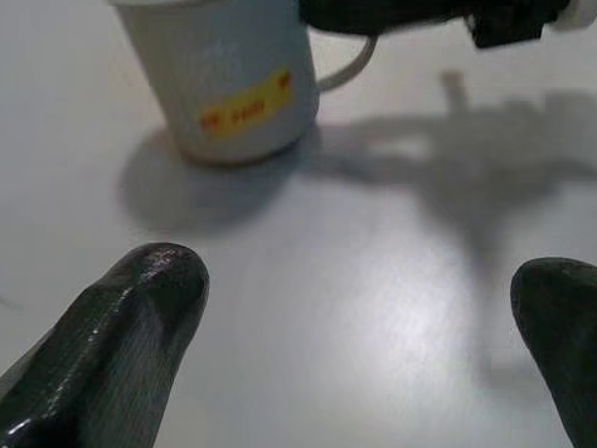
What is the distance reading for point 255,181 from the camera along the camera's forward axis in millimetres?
252

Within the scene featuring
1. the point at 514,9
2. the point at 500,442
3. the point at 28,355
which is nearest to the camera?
the point at 28,355

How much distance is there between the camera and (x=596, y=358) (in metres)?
0.08

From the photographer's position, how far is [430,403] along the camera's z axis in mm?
173

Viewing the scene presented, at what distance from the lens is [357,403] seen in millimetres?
176

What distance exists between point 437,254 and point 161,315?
0.495 feet

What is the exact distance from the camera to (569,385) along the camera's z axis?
0.273 feet

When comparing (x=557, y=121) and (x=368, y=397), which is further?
(x=557, y=121)

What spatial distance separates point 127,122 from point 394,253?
0.17 metres

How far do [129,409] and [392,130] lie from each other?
0.712 feet

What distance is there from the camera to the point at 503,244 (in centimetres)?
21.1

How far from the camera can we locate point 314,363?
18.7cm

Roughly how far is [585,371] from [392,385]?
0.347 feet

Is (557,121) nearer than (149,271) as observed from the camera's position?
No

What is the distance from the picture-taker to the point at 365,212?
0.757 ft

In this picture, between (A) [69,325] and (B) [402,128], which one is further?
(B) [402,128]

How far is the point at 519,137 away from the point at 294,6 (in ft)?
0.41

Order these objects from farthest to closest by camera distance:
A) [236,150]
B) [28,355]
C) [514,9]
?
1. [236,150]
2. [514,9]
3. [28,355]

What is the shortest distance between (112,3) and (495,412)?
0.693 ft

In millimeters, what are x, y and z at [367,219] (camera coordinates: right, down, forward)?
(31, -2, 228)

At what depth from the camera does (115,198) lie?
0.26 metres

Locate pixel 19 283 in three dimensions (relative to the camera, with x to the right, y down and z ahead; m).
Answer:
(-0.125, 0.027, 0.233)

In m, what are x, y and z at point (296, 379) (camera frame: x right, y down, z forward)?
(-0.001, 0.056, 0.183)
